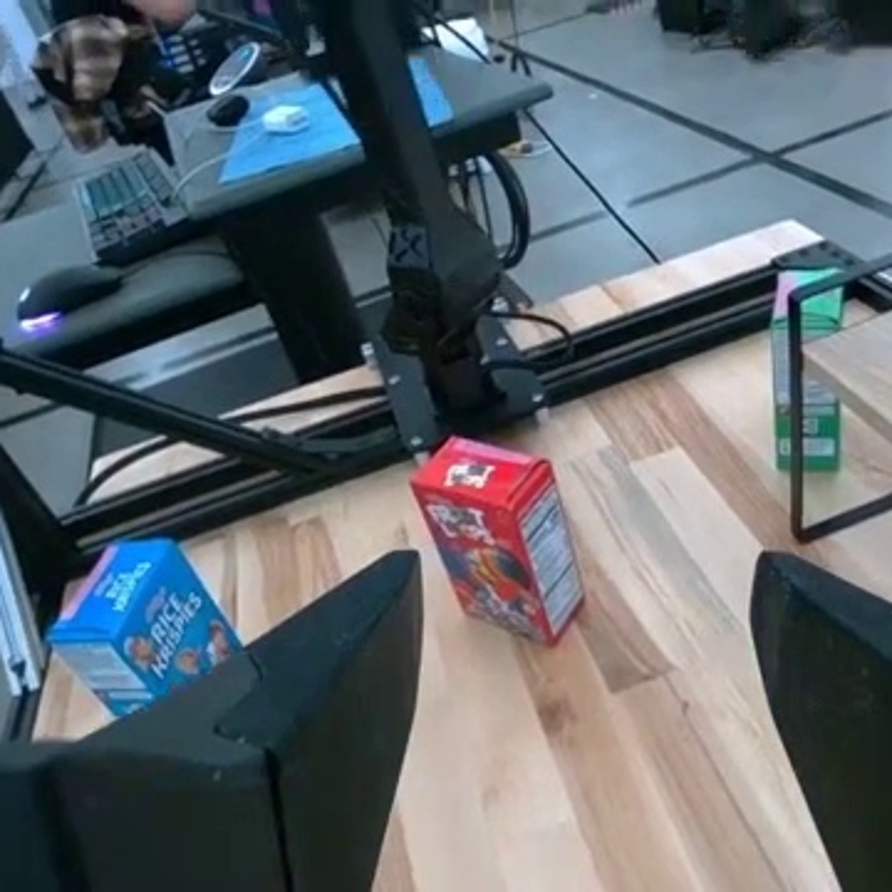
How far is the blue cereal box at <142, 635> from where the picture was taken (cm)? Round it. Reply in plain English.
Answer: The distance between the lens and the blue cereal box at <142, 635> is 44 cm.
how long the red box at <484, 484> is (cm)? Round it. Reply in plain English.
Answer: The estimated length of the red box at <484, 484> is 14 cm.
